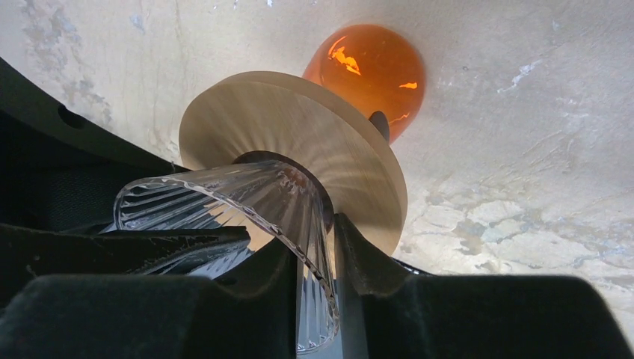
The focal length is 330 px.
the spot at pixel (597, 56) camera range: 18.9cm
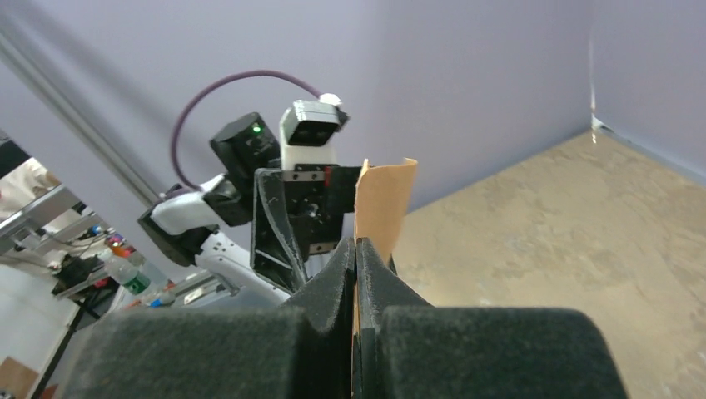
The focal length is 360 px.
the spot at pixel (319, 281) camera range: 9.5cm
